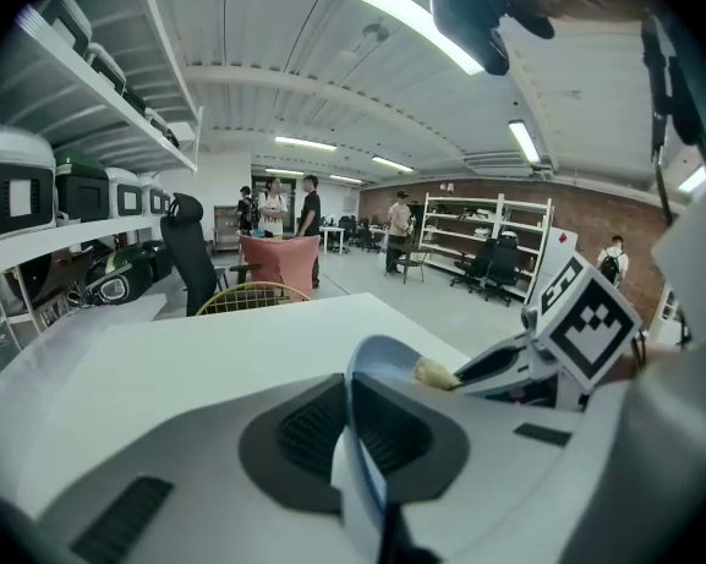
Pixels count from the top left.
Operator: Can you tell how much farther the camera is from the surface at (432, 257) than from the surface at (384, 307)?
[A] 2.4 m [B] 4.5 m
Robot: [B]
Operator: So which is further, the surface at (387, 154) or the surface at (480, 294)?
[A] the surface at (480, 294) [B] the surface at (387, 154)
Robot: [B]
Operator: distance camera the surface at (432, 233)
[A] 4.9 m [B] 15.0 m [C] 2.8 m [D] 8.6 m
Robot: [A]
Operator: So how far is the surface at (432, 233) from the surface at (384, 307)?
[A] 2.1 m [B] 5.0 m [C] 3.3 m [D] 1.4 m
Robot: [B]
